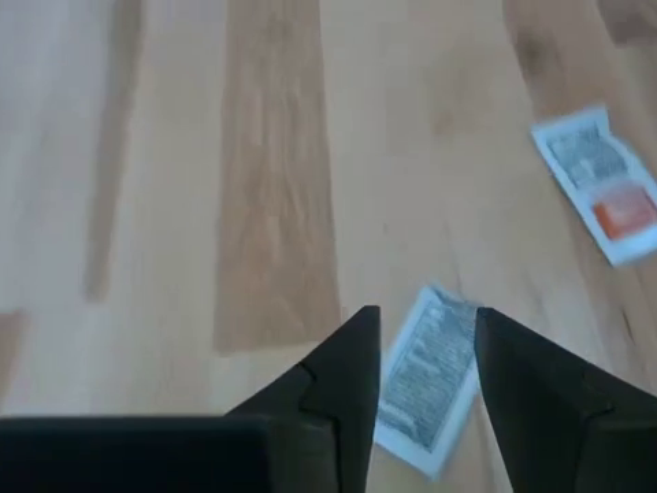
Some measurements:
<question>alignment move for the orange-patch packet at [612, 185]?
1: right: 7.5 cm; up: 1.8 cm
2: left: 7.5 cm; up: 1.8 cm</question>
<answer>1: right: 7.5 cm; up: 1.8 cm</answer>
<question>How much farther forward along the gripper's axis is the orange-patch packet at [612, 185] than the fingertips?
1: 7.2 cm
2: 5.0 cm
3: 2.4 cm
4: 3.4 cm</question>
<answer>1: 7.2 cm</answer>
